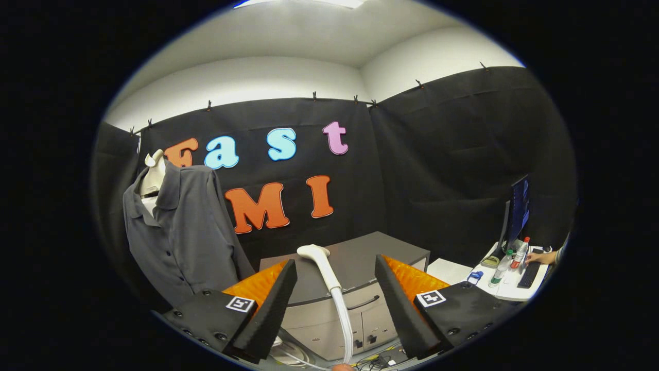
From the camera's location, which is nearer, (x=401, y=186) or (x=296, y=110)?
(x=296, y=110)

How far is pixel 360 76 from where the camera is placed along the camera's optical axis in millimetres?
1688

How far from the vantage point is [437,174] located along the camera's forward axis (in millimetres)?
1015

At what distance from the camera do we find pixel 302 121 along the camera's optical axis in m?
1.139

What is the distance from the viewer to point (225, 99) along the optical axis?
100.4 centimetres

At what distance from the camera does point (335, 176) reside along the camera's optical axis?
126.5 centimetres

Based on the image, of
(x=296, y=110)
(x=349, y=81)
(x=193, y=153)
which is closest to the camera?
(x=193, y=153)

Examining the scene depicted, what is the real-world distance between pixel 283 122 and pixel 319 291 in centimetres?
116.8

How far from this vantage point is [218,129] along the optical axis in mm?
871

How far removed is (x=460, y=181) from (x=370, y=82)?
1698 mm

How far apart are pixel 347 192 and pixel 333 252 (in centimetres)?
76.1

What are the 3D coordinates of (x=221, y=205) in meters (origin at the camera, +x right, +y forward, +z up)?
(-0.298, 0.374, -0.039)

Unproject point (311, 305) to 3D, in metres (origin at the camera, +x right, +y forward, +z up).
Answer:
(-0.056, 0.336, -0.332)

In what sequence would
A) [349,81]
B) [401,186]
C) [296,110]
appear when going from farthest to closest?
[349,81] → [401,186] → [296,110]

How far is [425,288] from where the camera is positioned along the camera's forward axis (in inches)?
3.23

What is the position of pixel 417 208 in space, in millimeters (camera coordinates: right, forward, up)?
(652, 1193, -141)

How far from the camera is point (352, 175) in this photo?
1.332m

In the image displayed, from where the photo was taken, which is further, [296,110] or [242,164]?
[296,110]

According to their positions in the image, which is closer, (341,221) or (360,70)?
(341,221)

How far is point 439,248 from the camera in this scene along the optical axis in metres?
1.025

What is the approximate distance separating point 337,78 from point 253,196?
1.742 metres

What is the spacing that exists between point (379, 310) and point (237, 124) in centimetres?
136.5

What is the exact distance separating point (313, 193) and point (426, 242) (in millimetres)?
980
